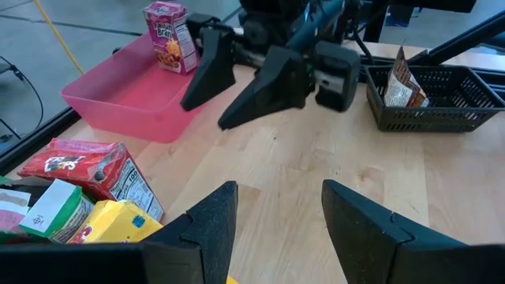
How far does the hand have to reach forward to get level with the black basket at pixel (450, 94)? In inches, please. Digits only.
12.6
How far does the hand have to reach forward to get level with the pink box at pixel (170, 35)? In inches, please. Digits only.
16.1
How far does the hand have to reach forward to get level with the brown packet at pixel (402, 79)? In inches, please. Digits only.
10.3
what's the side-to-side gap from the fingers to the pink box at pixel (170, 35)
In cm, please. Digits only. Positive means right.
-16.5
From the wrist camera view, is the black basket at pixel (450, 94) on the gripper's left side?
no
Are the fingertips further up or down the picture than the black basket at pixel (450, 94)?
down
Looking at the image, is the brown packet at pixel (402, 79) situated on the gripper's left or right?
right
